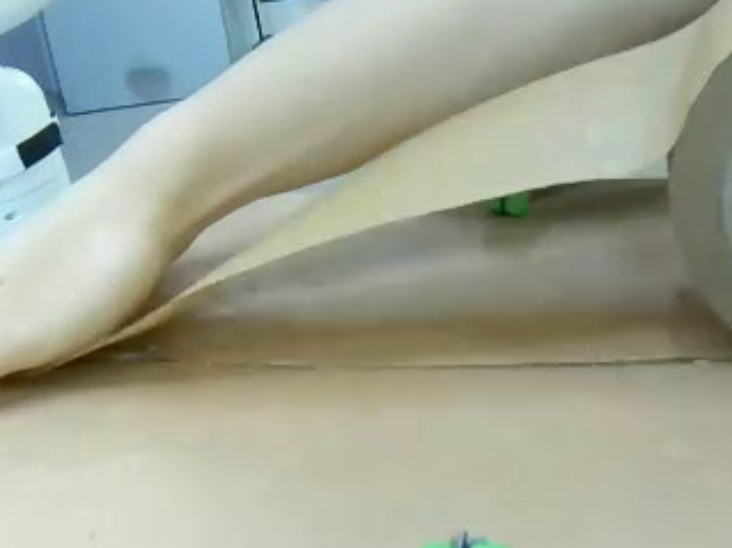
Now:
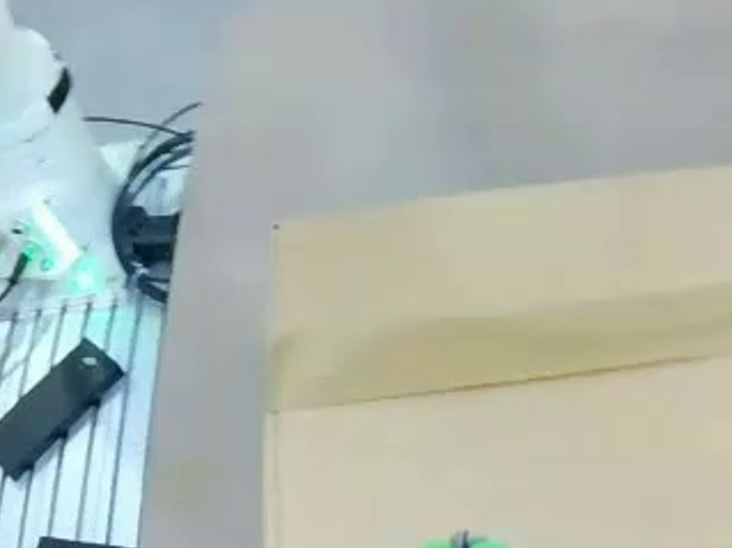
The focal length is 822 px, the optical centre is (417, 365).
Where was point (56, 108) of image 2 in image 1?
[29, 161]
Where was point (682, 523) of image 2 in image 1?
out of view
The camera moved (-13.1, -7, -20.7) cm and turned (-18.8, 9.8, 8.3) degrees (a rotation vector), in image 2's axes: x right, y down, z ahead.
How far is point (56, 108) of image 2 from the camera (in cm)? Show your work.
Match in image 1: (29, 161)
Lens distortion: too large to triangulate
Estimated depth ≈ 71.1 cm
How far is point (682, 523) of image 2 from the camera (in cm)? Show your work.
Match in image 1: out of view, so can't triangulate
Estimated depth ≈ 37.8 cm
